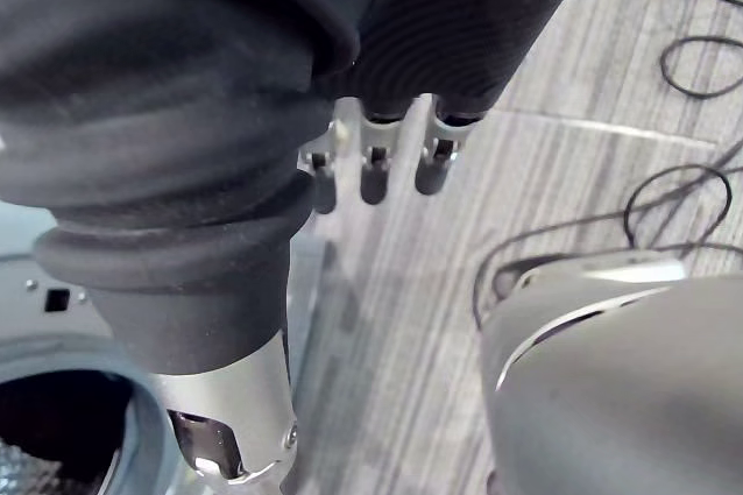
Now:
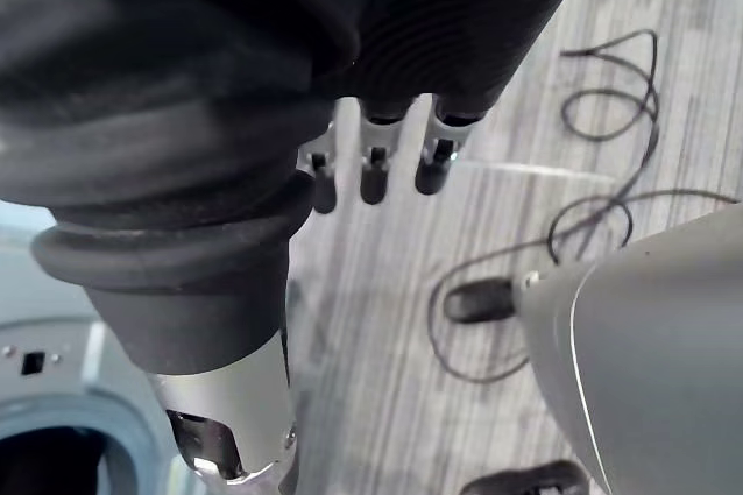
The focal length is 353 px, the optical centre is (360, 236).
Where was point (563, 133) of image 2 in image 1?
[657, 87]
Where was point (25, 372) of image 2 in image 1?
[48, 309]
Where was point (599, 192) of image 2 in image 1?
[693, 160]
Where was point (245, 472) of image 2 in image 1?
on the gripper
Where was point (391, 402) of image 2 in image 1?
[427, 373]
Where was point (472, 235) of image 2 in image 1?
[534, 203]
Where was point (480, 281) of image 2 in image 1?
[537, 256]
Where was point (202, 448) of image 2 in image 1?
on the gripper
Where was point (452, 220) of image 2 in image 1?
[511, 185]
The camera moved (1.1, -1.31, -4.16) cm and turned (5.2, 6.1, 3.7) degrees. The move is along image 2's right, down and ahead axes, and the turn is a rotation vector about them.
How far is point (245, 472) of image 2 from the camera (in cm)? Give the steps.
Same point in image 1: it moves with the camera, so can't triangulate
Estimated depth ≈ 7.3 cm
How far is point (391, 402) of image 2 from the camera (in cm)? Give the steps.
Same point in image 1: (427, 373)
Lens distortion: small
Without the rotation = (427, 373) rotated by (-5.2, -6.1, -3.7) degrees = (400, 405)
Parallax in x = 400 − 391 = 9 px, too small to triangulate
Estimated depth ≈ 61.5 cm
